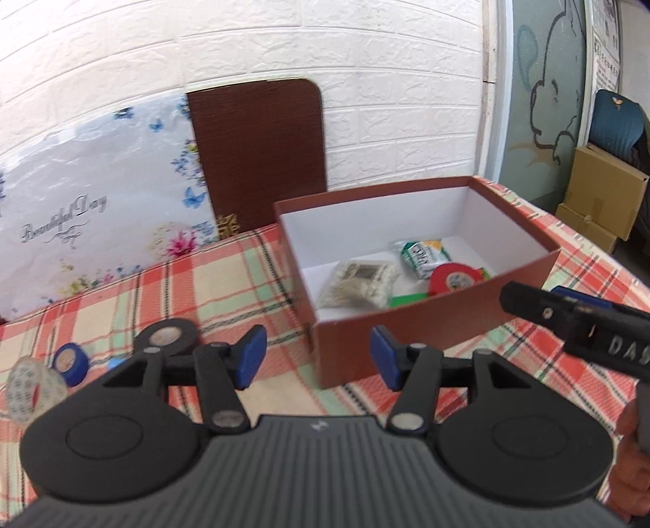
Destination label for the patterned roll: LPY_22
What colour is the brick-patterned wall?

The wall is white.

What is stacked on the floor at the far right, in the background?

They are cardboard boxes.

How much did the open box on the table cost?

I can't tell the box's price from the photo.

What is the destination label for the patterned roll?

LPY_22

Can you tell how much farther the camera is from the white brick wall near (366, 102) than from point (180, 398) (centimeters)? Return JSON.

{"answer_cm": 23.7}

